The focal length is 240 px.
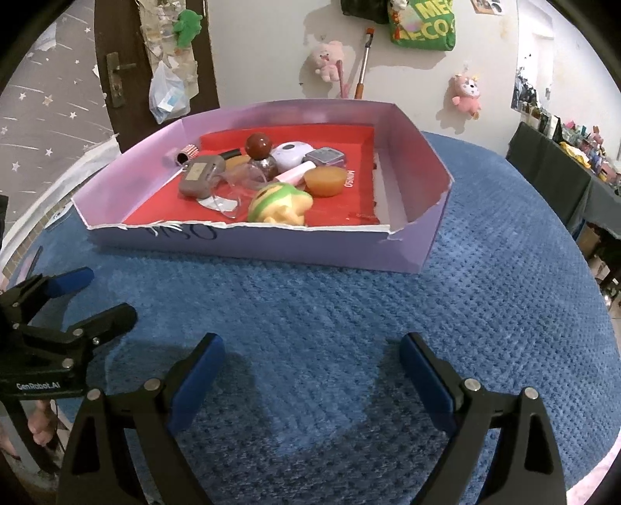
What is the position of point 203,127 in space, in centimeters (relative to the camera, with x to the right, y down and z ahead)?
(-16.4, -21.6, 28.8)

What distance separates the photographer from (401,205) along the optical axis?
0.631 ft

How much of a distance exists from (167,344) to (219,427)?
60mm

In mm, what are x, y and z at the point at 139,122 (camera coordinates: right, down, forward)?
(-712, -612, 654)

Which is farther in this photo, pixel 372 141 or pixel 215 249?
pixel 372 141

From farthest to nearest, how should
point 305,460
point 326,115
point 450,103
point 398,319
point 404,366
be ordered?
point 450,103 → point 326,115 → point 398,319 → point 404,366 → point 305,460

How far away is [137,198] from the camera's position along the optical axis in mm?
236

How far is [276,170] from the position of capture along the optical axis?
0.717 feet

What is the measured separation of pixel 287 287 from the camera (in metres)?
0.144

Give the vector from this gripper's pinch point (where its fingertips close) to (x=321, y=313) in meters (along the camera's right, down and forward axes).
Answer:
(0.005, -0.012, 0.002)

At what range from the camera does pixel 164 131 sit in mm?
250

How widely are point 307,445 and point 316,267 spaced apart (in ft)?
0.344

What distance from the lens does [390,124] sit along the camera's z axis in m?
0.249

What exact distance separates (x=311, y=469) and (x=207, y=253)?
150 millimetres

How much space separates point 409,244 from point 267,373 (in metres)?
0.101

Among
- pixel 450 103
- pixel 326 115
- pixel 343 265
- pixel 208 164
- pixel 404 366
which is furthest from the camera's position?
pixel 450 103

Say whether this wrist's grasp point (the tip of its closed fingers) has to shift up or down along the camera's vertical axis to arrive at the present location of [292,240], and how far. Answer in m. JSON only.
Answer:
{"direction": "up", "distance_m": 0.053}

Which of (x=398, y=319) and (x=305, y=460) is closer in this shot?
(x=305, y=460)

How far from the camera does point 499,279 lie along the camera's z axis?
13.6 centimetres

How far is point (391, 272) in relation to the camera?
0.147m

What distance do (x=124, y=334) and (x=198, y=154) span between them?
0.962ft

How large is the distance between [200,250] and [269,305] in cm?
6.9

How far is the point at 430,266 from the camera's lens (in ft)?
0.487

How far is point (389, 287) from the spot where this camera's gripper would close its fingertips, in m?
0.054

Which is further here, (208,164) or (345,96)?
(345,96)

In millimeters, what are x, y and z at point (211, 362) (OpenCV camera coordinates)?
(-44, 41, 93)

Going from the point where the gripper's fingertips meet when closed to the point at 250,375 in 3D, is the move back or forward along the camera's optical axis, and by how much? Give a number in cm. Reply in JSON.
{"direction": "back", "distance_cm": 2.0}
